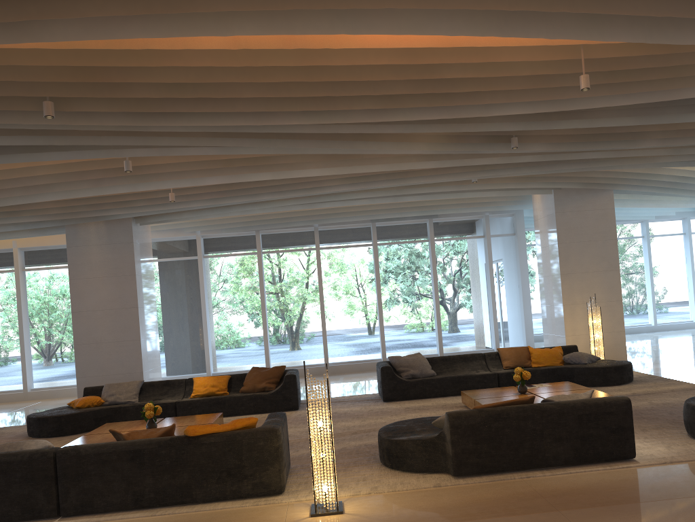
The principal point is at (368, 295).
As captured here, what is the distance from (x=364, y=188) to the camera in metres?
10.1

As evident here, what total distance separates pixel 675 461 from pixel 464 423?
6.18 ft

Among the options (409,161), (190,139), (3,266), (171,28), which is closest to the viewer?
(171,28)

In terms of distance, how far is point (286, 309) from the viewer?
14401 millimetres

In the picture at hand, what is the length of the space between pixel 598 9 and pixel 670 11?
2.05 ft

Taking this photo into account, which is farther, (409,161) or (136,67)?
(409,161)

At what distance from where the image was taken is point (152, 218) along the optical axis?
11.6 metres

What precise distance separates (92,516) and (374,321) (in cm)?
992

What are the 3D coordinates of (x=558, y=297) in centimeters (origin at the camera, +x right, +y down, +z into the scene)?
(390, 3, 1235)

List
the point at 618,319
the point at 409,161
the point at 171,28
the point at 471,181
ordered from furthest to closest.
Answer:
the point at 618,319
the point at 471,181
the point at 409,161
the point at 171,28

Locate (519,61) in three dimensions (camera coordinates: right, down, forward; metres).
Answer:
(1.51, -2.34, 6.02)

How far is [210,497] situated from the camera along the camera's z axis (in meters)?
5.11

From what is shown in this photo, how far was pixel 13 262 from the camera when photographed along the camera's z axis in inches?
542

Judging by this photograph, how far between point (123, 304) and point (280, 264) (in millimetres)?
3987

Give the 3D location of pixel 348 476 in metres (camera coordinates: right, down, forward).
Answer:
(-0.18, 1.68, 5.61)

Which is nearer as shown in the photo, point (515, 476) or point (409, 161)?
point (515, 476)

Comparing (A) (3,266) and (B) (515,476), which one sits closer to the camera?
(B) (515,476)

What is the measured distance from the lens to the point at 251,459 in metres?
5.14

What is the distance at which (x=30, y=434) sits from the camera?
8.88 m

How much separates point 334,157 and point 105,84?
3.60 meters

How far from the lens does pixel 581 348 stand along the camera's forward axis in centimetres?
1216

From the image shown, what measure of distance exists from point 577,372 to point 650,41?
229 inches

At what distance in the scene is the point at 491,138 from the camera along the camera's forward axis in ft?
26.1
